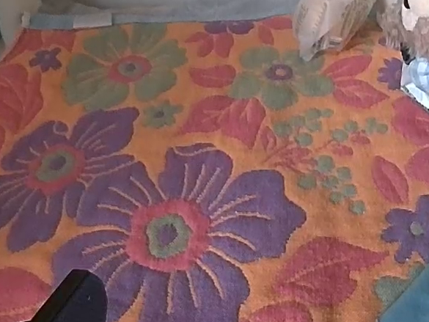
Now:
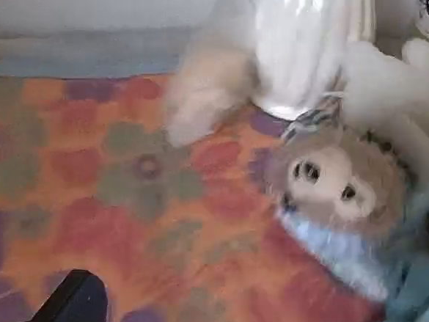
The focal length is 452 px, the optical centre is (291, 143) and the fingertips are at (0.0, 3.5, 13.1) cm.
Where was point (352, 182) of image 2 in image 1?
out of view
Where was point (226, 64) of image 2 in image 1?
out of view
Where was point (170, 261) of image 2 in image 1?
[295, 138]
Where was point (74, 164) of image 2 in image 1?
[209, 75]
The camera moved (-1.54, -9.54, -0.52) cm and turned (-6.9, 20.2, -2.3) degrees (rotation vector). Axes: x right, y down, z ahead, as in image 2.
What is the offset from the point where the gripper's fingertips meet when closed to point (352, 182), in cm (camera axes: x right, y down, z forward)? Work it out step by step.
In image 1: out of view, so can't triangulate
Depth by eye ≈ 17.9 cm
Right of the camera = (x - centre x) · depth / focal length = (352 - 291) · 17.9 / 452 = 2.4 cm
Down from the camera = (y - centre y) · depth / focal length = (182 - 143) · 17.9 / 452 = 1.5 cm
From the fingertips = (right, down, depth) - fingertips = (2.4, 1.5, 17.9) - (0.0, 3.5, 13.1) = (2.4, -2.0, 4.8) cm
If I closed now, would that point be between the fingertips? no
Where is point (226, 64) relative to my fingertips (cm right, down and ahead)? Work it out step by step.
In image 1: out of view, so can't triangulate
Depth by eye ≈ 26.7 cm
Right of the camera = (x - centre x) · depth / focal length = (226 - 291) · 26.7 / 452 = -3.8 cm
Down from the camera = (y - centre y) · depth / focal length = (64 - 143) · 26.7 / 452 = -4.7 cm
From the fingertips = (right, down, depth) - fingertips = (-3.8, -4.7, 26.7) - (0.0, 3.5, 13.1) = (-3.8, -8.2, 13.6) cm
If I closed now, would that point be between the fingertips? no
